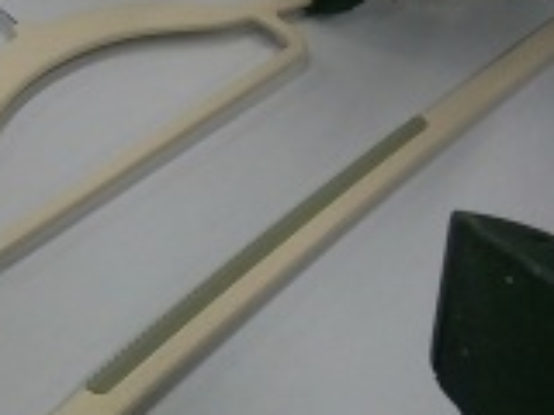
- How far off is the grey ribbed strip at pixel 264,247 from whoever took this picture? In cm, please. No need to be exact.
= 22
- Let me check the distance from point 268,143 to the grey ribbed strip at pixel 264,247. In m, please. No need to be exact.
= 0.04
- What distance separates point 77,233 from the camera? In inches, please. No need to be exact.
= 8
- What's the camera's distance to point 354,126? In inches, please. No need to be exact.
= 11
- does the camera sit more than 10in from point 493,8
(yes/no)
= yes
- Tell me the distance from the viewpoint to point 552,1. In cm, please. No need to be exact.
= 35
